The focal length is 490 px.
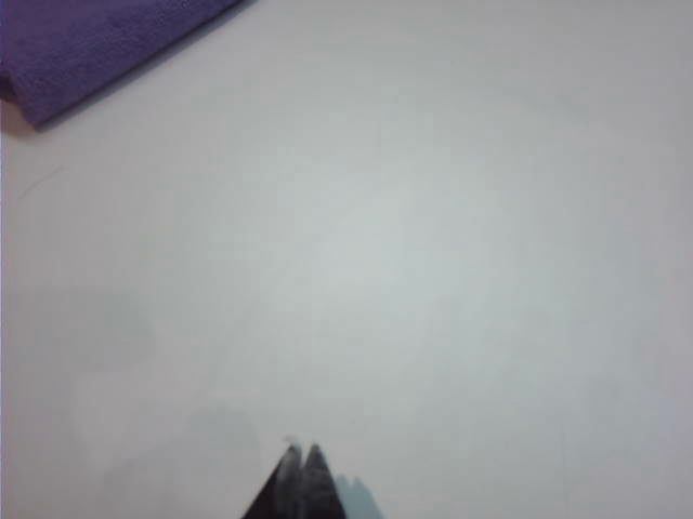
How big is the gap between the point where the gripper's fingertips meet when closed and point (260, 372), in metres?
0.057

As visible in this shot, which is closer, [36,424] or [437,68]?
[36,424]

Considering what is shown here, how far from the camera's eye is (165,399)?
14.6cm

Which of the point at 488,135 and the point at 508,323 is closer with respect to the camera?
the point at 508,323

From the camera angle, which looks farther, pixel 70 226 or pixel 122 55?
pixel 122 55

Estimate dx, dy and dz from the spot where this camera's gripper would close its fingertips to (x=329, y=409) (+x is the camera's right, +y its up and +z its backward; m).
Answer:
(0.002, -0.006, -0.045)

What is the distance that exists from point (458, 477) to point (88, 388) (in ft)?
0.365

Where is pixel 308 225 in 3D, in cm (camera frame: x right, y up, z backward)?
(-1.6, 1.2, -18.0)

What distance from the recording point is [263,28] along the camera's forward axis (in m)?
0.257

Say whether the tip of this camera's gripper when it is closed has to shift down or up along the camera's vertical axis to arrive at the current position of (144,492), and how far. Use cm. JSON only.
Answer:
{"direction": "down", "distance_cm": 2.5}

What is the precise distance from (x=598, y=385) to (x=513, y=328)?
27mm

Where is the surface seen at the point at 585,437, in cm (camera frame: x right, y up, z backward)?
(6.2, -4.8, -13.1)

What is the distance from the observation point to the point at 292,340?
0.154 meters

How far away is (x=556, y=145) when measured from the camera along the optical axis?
19.4 cm

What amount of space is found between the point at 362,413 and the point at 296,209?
81mm

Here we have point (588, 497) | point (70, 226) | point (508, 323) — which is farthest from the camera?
point (70, 226)

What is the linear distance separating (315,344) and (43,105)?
0.546 ft

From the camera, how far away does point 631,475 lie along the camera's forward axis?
0.125 meters

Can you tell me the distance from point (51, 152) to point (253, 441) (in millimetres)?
160

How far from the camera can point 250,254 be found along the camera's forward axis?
175 mm

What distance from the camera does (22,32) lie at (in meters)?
0.227

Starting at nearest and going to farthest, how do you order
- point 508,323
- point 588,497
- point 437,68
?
point 588,497 → point 508,323 → point 437,68

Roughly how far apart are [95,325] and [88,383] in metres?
0.020

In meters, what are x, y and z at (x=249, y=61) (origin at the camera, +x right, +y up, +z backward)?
(-0.050, 0.096, -0.241)

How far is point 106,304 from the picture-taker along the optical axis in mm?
167

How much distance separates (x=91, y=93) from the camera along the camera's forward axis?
0.235 m

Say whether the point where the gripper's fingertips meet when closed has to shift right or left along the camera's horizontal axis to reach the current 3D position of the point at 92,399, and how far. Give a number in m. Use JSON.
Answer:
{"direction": "left", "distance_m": 0.069}
